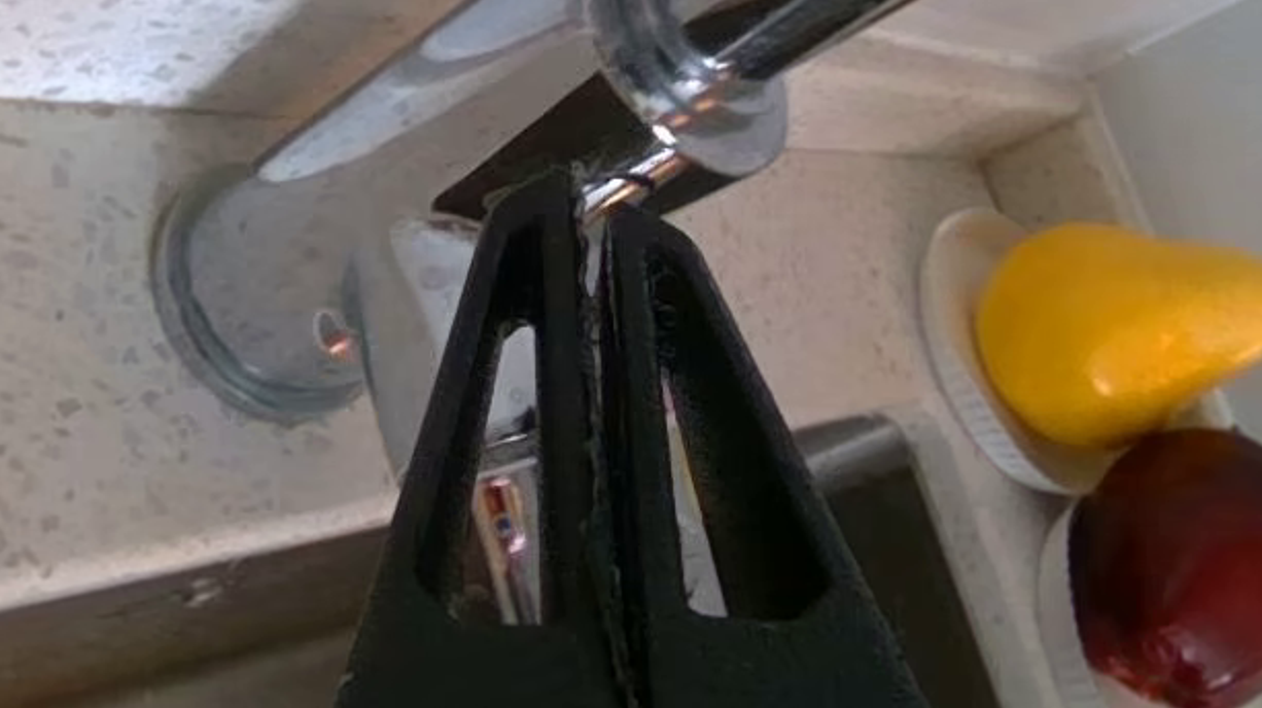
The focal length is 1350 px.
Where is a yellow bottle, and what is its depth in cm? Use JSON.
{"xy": [1127, 317], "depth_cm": 41.4}
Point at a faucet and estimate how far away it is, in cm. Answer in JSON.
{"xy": [596, 71], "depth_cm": 18.5}
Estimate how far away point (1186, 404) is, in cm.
42.4
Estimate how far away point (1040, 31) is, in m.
0.439
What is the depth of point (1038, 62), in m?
0.473
